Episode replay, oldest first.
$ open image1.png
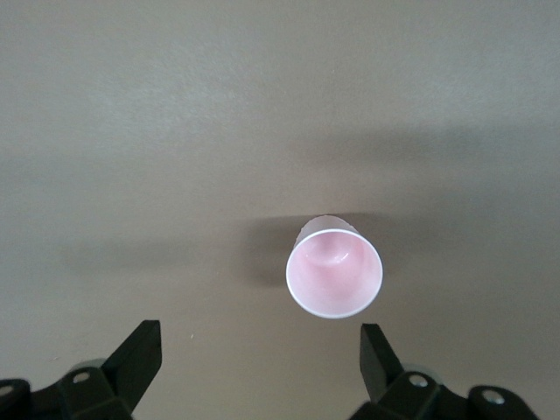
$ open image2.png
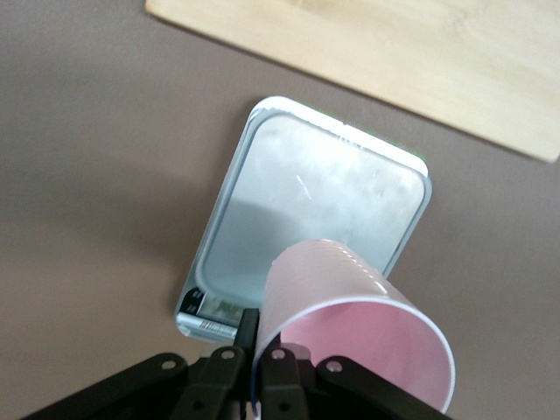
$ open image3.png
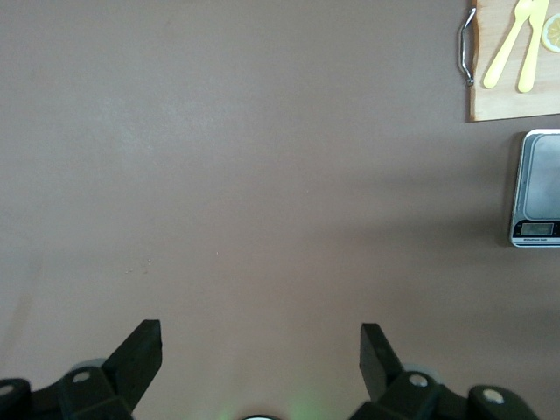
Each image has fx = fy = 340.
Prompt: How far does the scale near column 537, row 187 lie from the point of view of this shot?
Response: 55.9 centimeters.

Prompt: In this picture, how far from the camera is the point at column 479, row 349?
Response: 66.1 centimeters.

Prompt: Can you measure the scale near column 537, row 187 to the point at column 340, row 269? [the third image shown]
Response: 35.6 centimeters.

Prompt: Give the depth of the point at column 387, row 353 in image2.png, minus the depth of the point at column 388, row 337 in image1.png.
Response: -21.1 centimeters.

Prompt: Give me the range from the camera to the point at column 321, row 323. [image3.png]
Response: 65.2 centimeters.

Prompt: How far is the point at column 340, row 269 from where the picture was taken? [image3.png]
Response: 63.0 centimeters.

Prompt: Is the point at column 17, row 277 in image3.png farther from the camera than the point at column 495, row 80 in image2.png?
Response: Yes.

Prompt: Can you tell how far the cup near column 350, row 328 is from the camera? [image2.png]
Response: 20.0 centimeters.

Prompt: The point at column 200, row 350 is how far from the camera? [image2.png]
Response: 31.2 centimeters.

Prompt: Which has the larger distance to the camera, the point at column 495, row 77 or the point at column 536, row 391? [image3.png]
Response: The point at column 536, row 391.

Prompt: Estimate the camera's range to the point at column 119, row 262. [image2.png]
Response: 27.8 centimeters.

